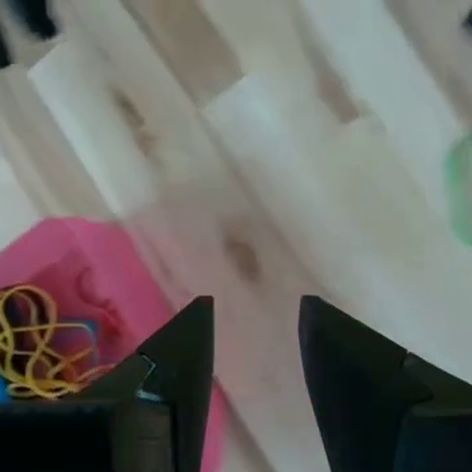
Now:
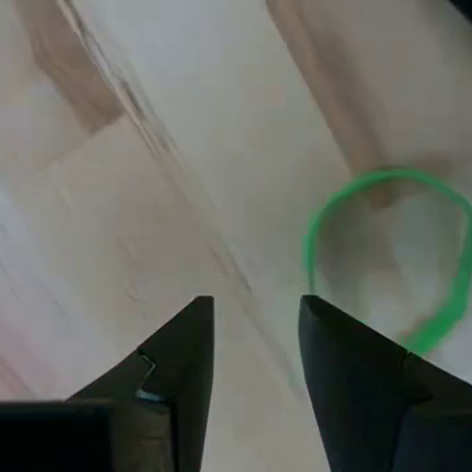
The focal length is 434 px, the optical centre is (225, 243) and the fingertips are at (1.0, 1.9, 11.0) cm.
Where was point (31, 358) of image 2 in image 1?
[307, 245]
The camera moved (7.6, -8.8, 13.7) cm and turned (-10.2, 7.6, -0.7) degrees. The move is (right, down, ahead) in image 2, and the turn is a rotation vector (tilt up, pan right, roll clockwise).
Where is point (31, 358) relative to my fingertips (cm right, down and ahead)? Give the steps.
Same point in image 1: (307, 245)
Lens distortion: small
With the camera's turn undone = (307, 245) rotated by (10.2, -7.6, 0.7) degrees = (250, 168)
Shift in x = 250 - 31 = 219 px
Pixels from centre = 250 - 225 = 25 px
Depth = (focal length · move right - pixels from centre · move ahead) / shift = (434 · 7.6 - 25 · 13.7) / 219 = (3298.4 - 342.5) / 219 = 2955.9 / 219 = 13.5 cm
Right of the camera = (x - centre x) · depth / focal length = (31 - 225) · 13.5 / 434 = -6.0 cm
Down from the camera = (y - centre y) · depth / focal length = (358 - 243) · 13.5 / 434 = 3.6 cm
From the fingertips = (right, down, depth) - fingertips = (-6.0, 3.6, 13.5) - (1.0, 1.9, 11.0) = (-7.0, 1.7, 2.5) cm
Between the fingers? no
